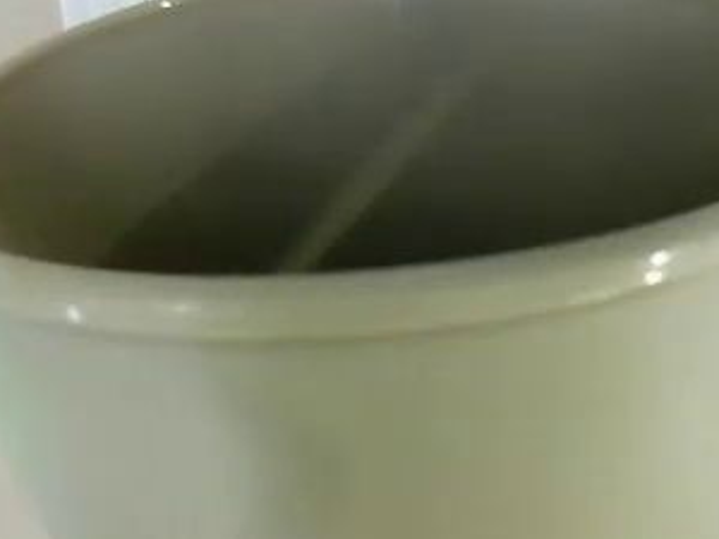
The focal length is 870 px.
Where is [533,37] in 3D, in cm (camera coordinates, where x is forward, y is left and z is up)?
(10.6, -2.2, 3.0)

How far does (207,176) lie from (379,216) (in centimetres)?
2.5

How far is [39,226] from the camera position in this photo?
9.4 cm

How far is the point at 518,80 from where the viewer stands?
0.109 m

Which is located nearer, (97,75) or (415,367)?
(415,367)

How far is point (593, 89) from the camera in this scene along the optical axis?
10.5cm

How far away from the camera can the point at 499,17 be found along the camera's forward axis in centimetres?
10.7

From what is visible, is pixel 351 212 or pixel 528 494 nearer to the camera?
pixel 528 494

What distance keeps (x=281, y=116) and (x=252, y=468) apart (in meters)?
0.071

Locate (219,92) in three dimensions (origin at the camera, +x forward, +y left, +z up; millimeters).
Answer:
(110, 18, 23)

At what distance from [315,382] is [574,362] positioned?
1.4 cm

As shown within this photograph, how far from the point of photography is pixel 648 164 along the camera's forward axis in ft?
0.336

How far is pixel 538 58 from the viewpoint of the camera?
10.7cm

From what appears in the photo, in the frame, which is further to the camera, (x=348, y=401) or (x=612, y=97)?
(x=612, y=97)

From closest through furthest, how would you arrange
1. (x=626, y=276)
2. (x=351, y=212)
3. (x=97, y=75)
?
(x=626, y=276) < (x=97, y=75) < (x=351, y=212)

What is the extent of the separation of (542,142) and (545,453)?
67mm

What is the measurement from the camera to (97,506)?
60mm

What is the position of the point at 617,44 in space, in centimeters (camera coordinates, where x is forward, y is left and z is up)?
(10.0, -3.1, 2.8)

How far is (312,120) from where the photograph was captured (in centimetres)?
11.5

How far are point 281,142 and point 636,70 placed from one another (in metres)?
0.047

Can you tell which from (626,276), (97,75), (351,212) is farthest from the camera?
(351,212)

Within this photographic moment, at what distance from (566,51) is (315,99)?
0.110 ft

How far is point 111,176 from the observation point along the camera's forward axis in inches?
4.07
